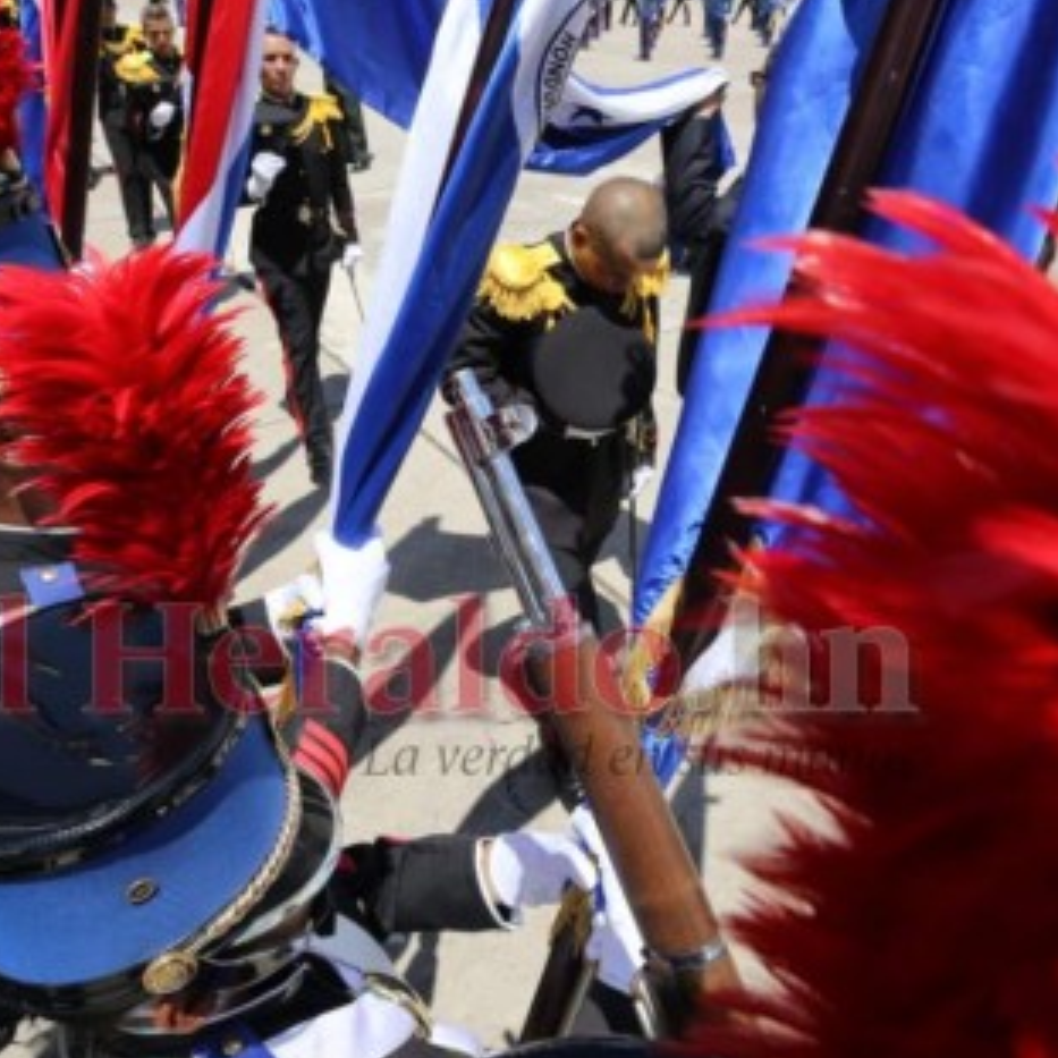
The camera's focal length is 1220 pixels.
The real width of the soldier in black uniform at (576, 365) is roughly 0.5 m.
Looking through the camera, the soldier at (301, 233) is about 4.2 m away.
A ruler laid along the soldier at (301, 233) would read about 1.6 m.
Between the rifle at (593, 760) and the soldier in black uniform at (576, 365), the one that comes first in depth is the rifle.
